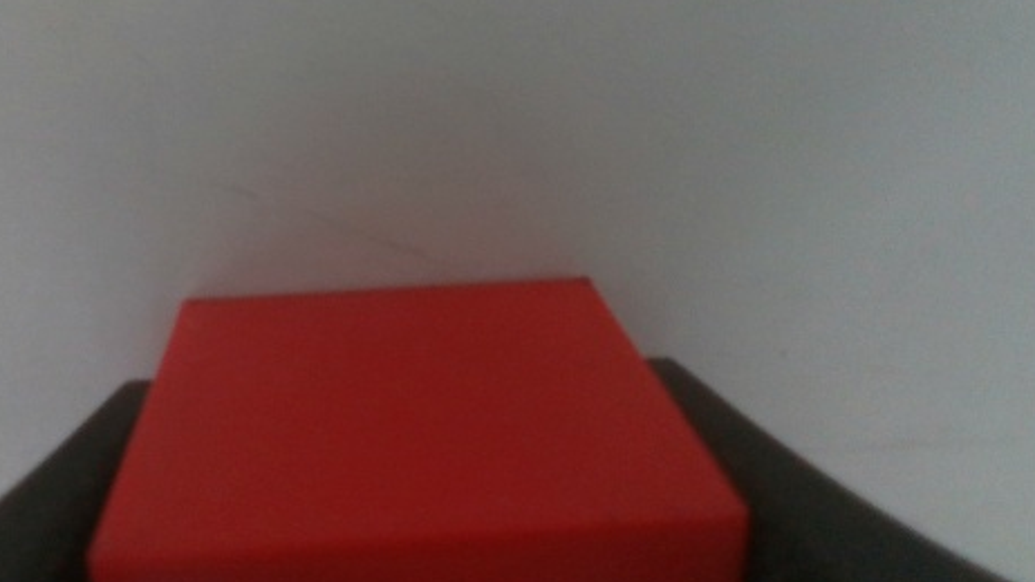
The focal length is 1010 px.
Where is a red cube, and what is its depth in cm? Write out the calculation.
Position in the image: (426, 439)
Endpoints: (133, 437), (695, 437)
Apparent span = 695 - 133 = 562 px
Actual span ~ 5.3 cm
Depth = focal length * actual span / apparent span = 1010 * 5.3 / 562 = 9.5 cm
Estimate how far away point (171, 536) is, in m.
0.083
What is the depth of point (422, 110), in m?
0.121
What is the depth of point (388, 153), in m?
0.122
